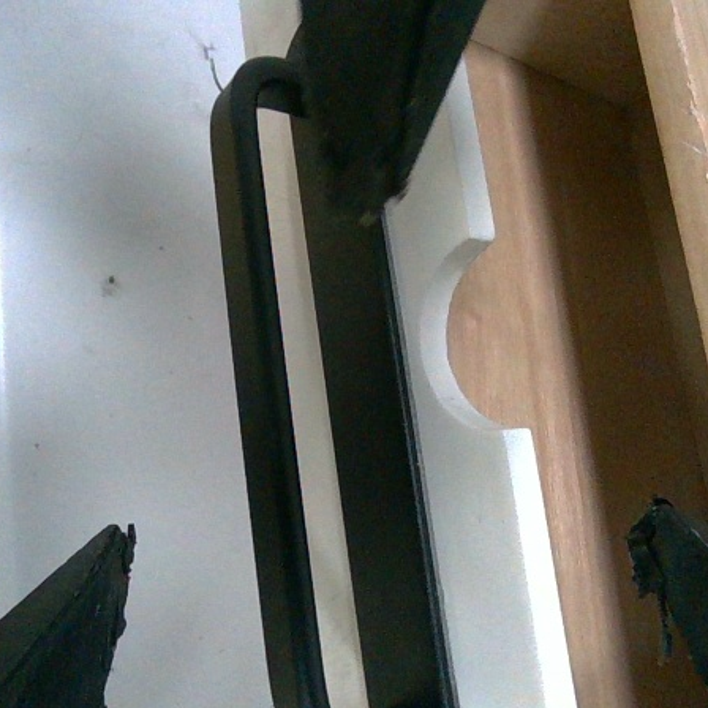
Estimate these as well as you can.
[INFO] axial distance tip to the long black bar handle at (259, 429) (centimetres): 3.9
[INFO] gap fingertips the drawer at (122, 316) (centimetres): 22.2
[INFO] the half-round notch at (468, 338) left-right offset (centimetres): right by 4.8
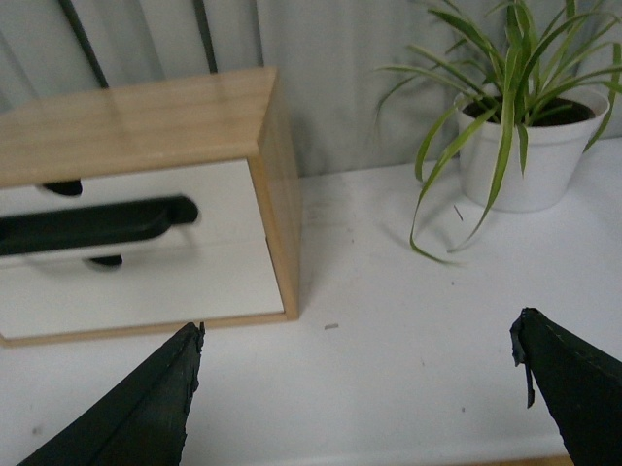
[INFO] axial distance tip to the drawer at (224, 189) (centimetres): 22.0
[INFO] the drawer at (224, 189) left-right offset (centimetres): left by 8.0
